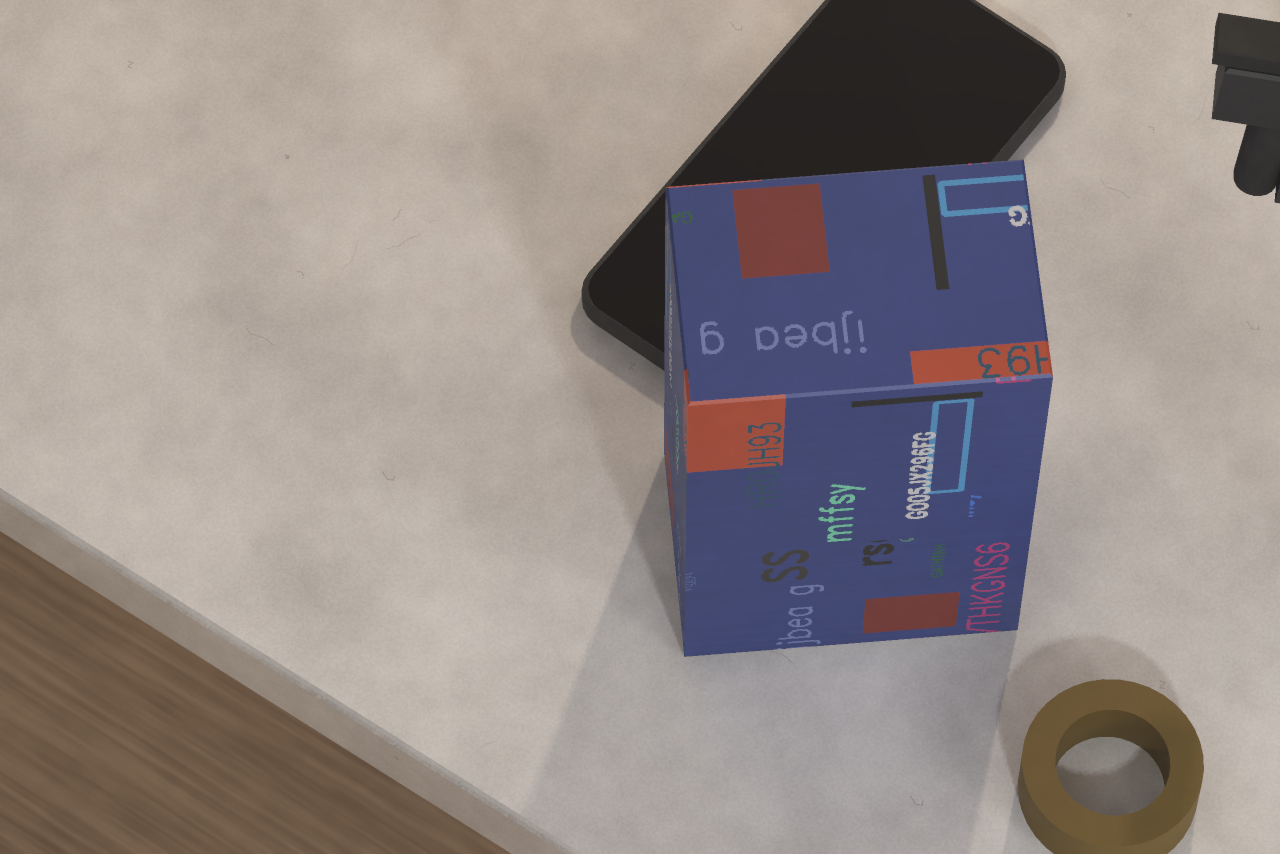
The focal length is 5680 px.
The real-world distance between the point at x=1126, y=45 and the box near x=852, y=405 is approximately 27 cm.
The estimated depth of the box near x=852, y=405 from the camera is 148 cm.
The point at x=1012, y=583 sits 159 cm from the camera.
The scene depth at the point at x=721, y=506 is 153 cm.
Seen from the camera, the point at x=1050, y=58 lies at a depth of 169 cm.
The distance from the camera to the point at x=893, y=591 is 159 cm.
The estimated distance from the point at x=721, y=506 to the point at x=1050, y=58 is 23 cm.
